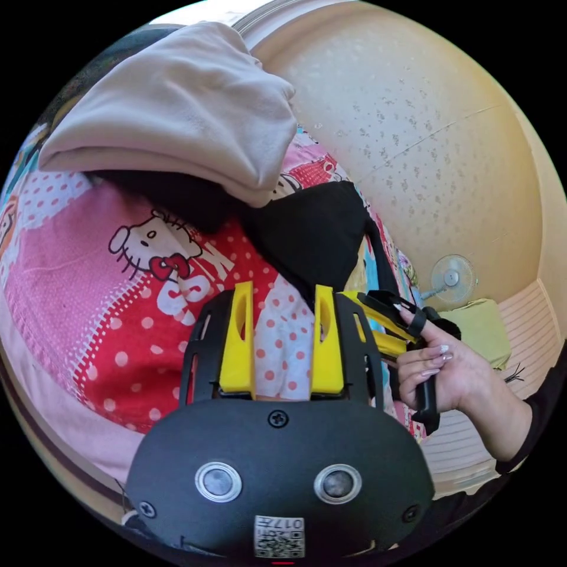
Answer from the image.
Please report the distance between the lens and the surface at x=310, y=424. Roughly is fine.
0.04m.

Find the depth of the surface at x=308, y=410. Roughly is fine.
0.05m.

